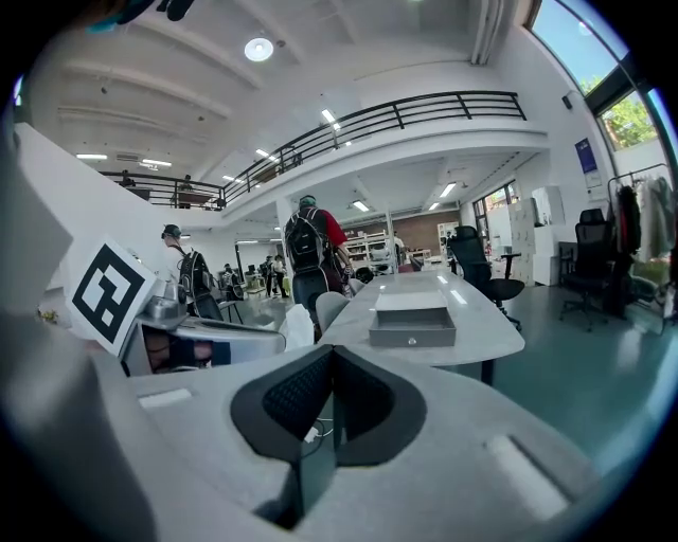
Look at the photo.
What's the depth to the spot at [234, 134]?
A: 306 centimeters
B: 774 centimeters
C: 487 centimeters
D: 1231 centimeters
A
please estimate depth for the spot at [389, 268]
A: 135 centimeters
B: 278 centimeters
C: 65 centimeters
B
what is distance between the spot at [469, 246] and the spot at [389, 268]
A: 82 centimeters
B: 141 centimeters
B
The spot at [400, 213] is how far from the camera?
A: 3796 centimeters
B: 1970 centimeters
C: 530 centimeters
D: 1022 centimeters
C
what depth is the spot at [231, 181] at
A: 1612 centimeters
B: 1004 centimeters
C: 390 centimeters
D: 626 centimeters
C
